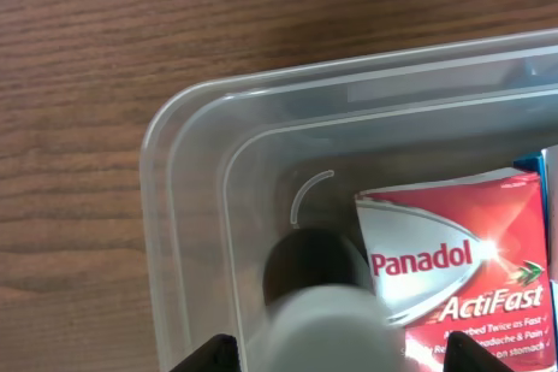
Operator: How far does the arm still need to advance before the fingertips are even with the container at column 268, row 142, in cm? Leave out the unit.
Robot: 11
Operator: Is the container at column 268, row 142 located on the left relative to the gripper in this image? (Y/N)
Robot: Y.
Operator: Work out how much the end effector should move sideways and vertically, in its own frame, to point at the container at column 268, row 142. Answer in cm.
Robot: 3 to the left / 2 up
